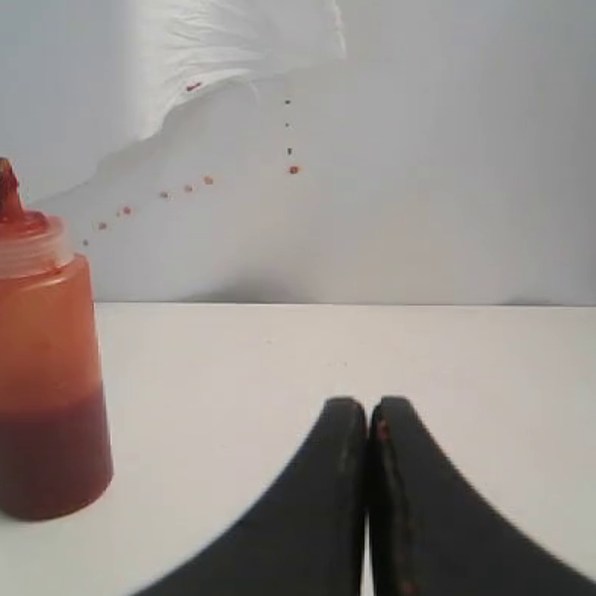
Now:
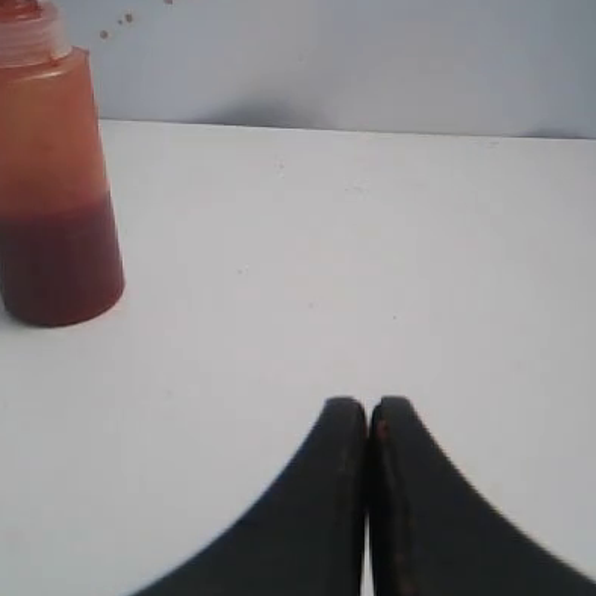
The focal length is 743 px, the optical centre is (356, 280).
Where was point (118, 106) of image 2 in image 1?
[113, 289]
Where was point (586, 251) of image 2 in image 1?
[565, 421]
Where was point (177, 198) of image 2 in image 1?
[168, 379]
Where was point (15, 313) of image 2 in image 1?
[4, 508]
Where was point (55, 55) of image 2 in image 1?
[58, 264]
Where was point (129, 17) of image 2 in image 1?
[127, 210]
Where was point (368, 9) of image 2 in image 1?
[348, 197]
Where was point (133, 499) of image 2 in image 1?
out of view
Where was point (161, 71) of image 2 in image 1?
[155, 256]
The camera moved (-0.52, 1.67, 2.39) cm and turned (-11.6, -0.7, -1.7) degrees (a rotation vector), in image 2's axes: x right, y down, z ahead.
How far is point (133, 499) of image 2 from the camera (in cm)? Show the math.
Match in image 1: out of view, so can't triangulate
Depth by eye: about 33.2 cm
